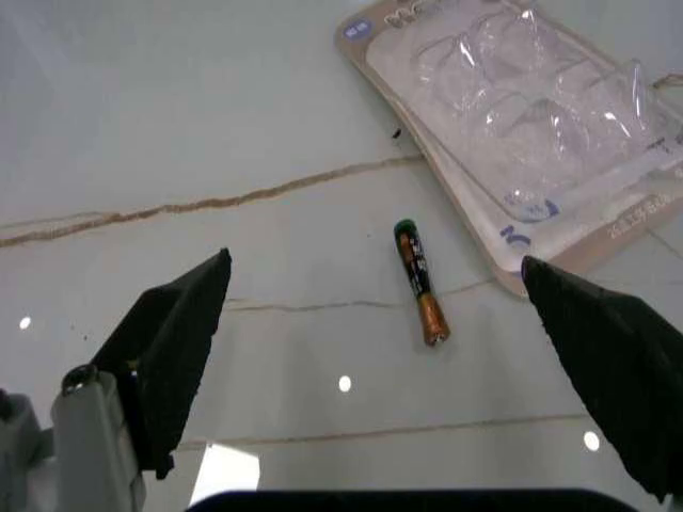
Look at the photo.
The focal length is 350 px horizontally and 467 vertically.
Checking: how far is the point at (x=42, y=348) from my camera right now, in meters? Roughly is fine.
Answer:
0.17 meters
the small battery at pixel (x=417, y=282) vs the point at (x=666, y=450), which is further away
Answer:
The small battery at pixel (x=417, y=282)
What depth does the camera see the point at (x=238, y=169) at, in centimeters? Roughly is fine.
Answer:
20 centimeters
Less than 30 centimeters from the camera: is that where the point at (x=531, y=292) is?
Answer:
Yes
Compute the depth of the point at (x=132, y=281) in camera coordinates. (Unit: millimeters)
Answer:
175 millimeters
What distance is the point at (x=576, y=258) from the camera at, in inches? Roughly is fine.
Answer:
6 inches
